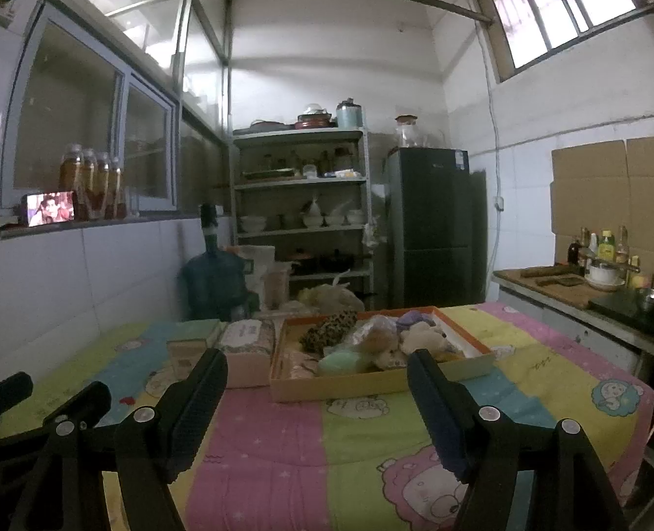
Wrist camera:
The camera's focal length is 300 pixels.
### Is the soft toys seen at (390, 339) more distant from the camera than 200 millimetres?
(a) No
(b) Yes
b

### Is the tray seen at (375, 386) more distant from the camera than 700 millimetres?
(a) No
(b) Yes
a

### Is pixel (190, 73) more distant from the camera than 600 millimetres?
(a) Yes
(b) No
a

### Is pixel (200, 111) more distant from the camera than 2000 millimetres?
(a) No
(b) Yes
a

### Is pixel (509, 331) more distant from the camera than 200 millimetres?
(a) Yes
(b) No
a

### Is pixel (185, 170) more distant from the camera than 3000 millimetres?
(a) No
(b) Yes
a

